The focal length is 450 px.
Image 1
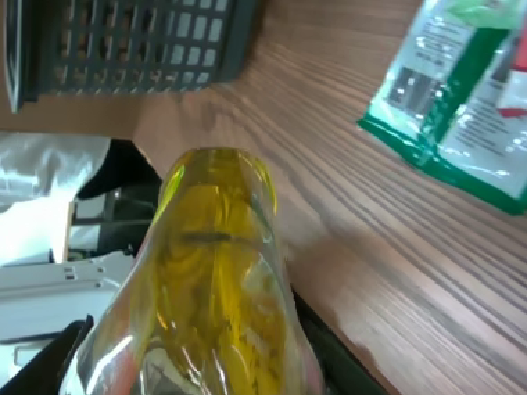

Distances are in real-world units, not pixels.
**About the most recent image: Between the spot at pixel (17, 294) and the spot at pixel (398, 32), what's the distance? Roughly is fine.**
389mm.

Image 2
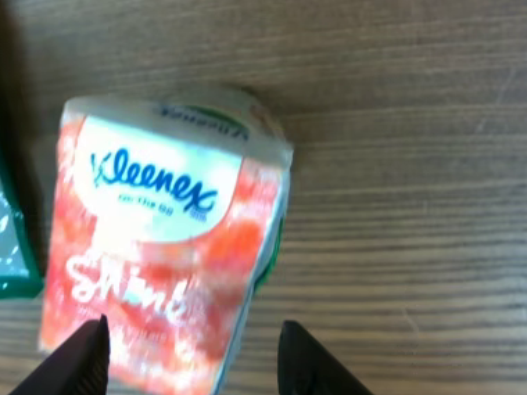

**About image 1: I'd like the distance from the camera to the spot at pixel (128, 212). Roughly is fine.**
2712mm.

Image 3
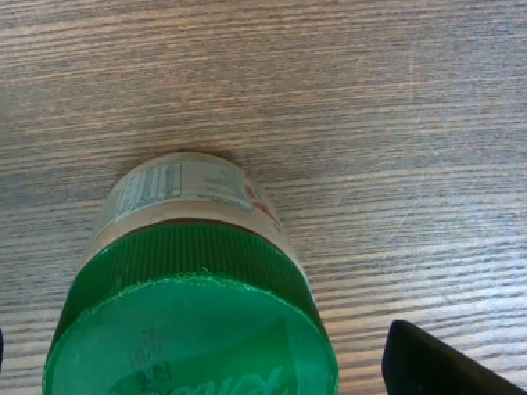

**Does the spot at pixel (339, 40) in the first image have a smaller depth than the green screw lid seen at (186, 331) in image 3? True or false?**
False.

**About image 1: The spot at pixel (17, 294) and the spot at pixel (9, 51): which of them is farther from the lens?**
The spot at pixel (9, 51).

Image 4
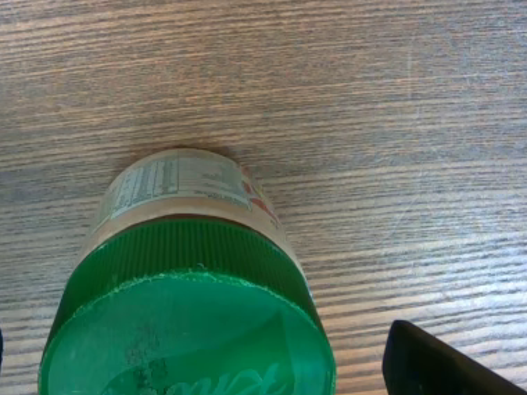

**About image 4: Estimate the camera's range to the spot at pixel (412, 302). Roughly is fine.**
206mm.

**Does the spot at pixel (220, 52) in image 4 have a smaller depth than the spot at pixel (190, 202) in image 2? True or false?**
False.

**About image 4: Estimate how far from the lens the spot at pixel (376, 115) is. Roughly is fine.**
170mm.

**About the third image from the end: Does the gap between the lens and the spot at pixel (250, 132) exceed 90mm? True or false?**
True.

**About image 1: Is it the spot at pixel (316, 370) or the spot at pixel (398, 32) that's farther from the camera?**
The spot at pixel (398, 32).

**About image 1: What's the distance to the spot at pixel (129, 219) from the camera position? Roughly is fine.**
2743mm.

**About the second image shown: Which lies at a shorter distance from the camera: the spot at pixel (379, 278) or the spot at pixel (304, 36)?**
The spot at pixel (304, 36).

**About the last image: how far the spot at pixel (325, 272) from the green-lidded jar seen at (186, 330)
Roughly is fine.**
110mm.

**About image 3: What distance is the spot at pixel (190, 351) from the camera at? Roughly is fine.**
94mm.

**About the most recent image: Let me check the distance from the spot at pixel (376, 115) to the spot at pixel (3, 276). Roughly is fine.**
158mm.

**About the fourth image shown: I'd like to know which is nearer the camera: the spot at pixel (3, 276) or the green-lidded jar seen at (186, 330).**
The green-lidded jar seen at (186, 330).

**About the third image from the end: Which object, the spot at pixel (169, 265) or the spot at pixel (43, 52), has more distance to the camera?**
The spot at pixel (43, 52).

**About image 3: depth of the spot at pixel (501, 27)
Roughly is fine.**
165mm.

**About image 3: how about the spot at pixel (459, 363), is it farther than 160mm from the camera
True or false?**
False.

